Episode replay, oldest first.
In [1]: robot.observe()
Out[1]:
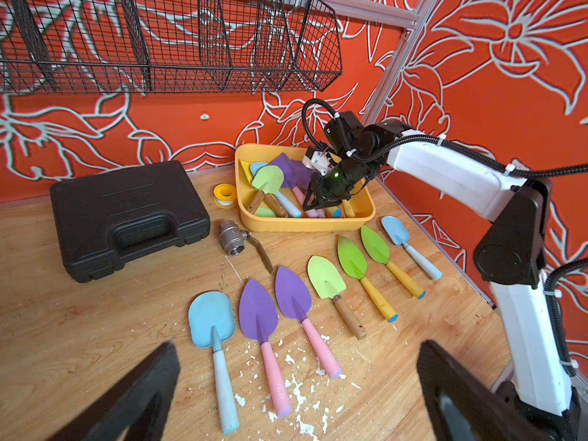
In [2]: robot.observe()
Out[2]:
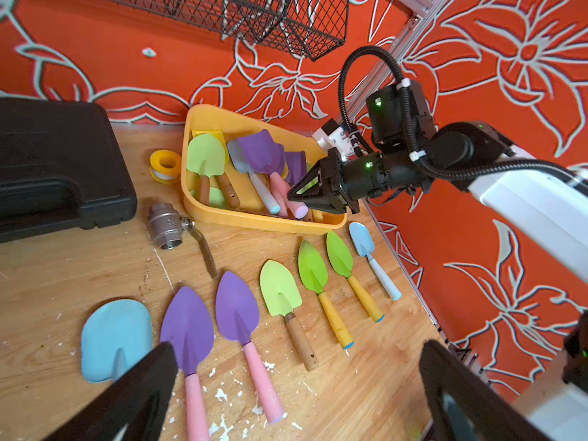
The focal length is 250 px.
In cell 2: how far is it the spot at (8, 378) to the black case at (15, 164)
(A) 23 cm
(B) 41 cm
A
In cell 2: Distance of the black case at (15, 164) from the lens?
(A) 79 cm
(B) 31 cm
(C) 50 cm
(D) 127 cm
B
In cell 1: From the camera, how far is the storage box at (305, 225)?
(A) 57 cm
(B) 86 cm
A
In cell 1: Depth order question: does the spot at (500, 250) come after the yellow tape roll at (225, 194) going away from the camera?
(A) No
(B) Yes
A
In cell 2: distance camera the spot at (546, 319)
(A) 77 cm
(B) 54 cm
B
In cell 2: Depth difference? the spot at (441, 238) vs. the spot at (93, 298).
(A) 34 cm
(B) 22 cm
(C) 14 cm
A
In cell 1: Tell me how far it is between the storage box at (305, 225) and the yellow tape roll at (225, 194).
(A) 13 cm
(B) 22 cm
B
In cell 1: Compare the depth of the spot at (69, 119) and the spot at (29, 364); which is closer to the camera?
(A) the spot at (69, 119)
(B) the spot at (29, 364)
B
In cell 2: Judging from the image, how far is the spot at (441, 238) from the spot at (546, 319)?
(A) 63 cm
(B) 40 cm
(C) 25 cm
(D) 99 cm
C
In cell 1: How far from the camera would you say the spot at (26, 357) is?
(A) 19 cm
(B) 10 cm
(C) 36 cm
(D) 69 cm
C
